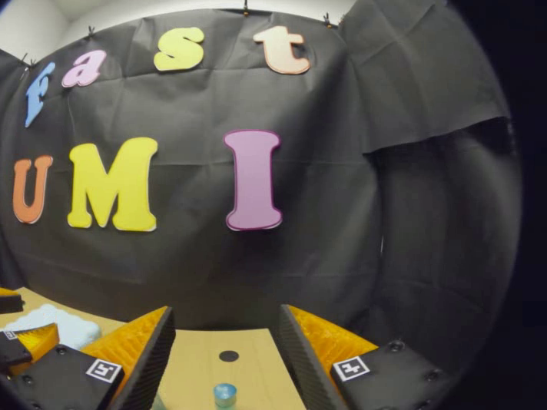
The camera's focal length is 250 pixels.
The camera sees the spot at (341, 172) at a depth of 78.0 centimeters.
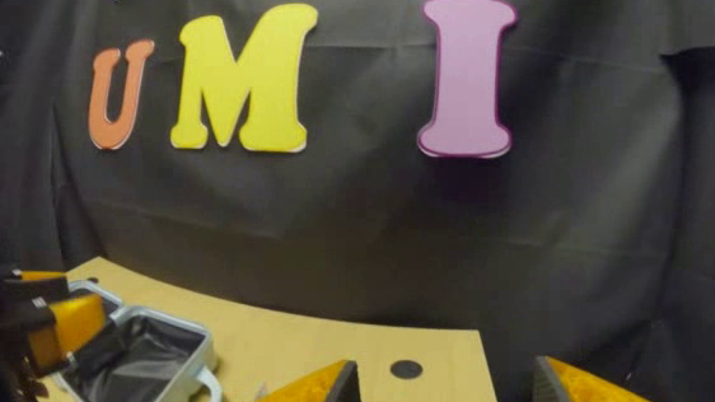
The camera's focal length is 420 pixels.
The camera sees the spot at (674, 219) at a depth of 64.2 centimeters.
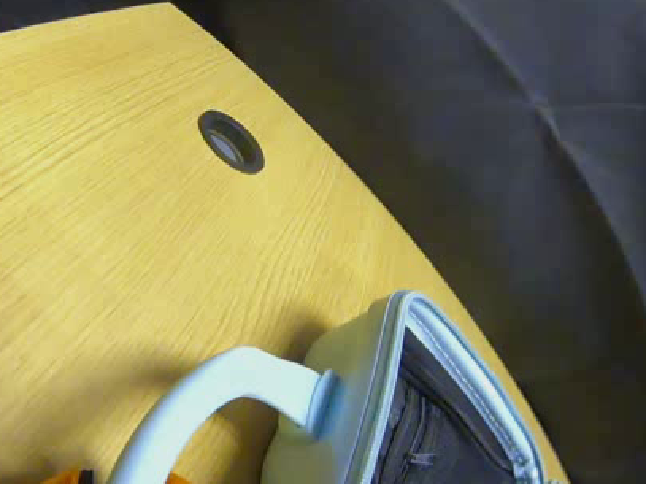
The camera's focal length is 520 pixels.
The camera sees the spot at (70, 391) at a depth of 13.8 centimeters.
